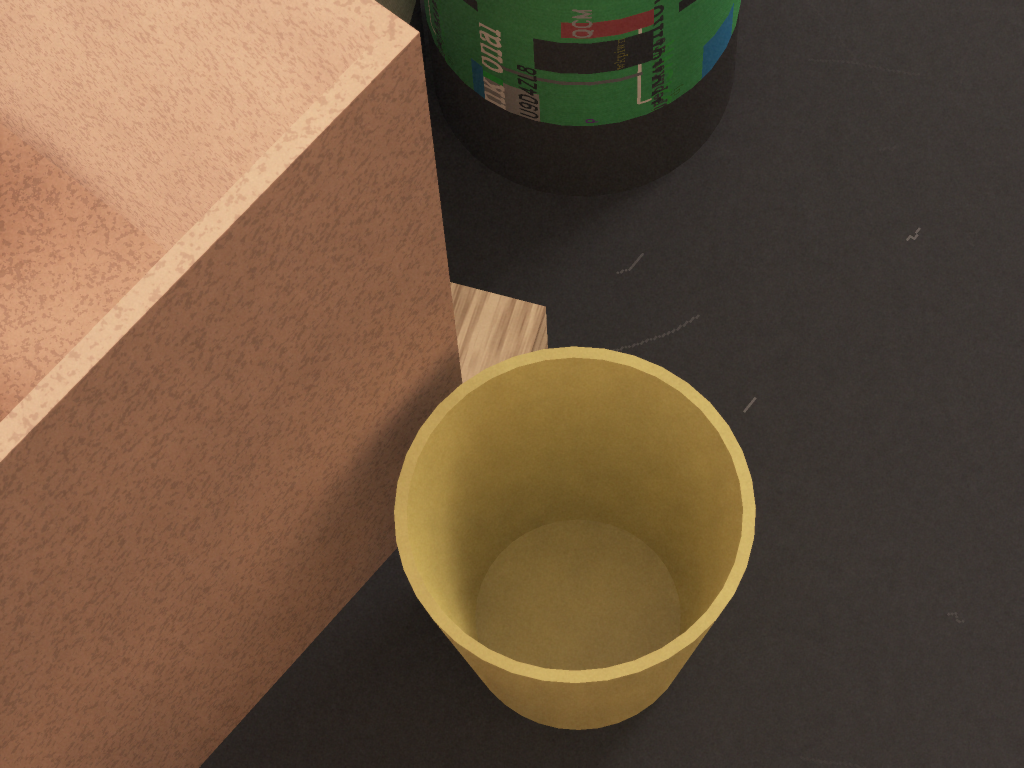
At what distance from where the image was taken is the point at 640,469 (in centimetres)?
67.9

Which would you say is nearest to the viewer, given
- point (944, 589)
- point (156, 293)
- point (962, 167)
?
point (156, 293)

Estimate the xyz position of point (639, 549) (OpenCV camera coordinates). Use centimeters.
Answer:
(3.4, 4.4, 70.4)

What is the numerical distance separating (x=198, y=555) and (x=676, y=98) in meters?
0.205

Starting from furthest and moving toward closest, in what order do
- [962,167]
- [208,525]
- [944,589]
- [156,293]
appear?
[962,167], [944,589], [208,525], [156,293]

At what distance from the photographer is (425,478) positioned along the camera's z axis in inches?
25.33

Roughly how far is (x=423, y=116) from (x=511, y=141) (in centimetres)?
18.8

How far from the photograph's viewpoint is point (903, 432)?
28.33 inches

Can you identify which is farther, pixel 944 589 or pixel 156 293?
pixel 944 589

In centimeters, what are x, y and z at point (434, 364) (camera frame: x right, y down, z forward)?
(-1.9, -0.5, 64.6)

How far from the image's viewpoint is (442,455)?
25.54 inches

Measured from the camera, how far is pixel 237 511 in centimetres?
59.8

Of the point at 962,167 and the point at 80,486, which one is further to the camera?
the point at 962,167

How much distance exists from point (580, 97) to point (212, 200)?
10.2 cm

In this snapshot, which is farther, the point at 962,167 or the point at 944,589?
the point at 962,167

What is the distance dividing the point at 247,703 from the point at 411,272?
0.149 meters

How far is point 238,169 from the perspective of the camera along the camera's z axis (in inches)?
25.41

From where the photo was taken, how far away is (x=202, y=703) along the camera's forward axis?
2.161 ft

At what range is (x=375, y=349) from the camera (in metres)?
0.606

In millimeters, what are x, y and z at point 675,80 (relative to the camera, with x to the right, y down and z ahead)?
(44, -81, 709)

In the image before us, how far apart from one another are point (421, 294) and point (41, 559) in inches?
4.86

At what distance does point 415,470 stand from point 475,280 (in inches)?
4.70

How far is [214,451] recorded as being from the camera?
56.5 cm
